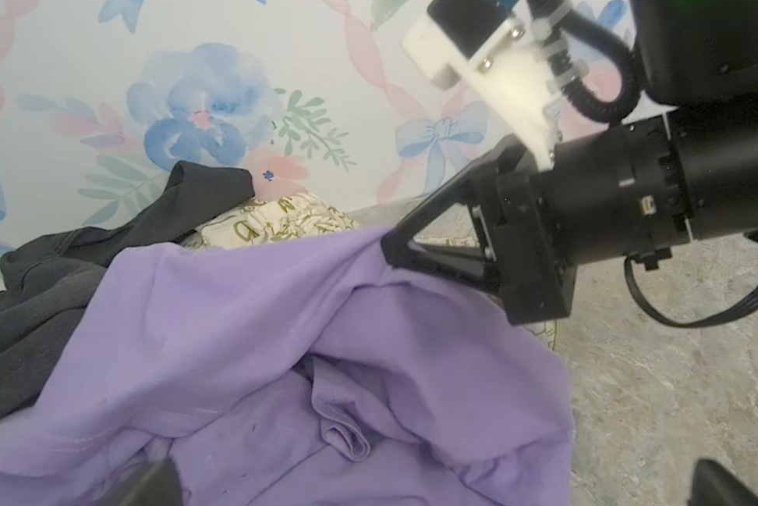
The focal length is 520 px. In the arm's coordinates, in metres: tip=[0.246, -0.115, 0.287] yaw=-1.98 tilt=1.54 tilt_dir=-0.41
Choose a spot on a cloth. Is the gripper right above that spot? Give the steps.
Cloth: pixel (356, 415)
Spot straight below the gripper: below the picture
Offset right in the picture ≈ -0.042 m
Offset up in the picture ≈ 0.166 m
Picture right, in the arm's axes = (cos(yaw), sin(yaw)) = (cos(-1.98), sin(-1.98)) = (-0.398, -0.917)
Picture up, in the arm's axes = (-sin(yaw), cos(yaw)) = (0.917, -0.398)
Move = offset right × picture right + offset up × picture up = -0.042 × (-0.398, -0.917) + 0.166 × (0.917, -0.398) = (0.169, -0.028) m
Goal = tip + move = (0.246, -0.115) + (0.169, -0.028) = (0.415, -0.143) m
Length of the move = √(0.169² + (-0.028)²) = 0.171 m
Lined up (within 0.02 m)? 0.171 ≥ 0.02, so no
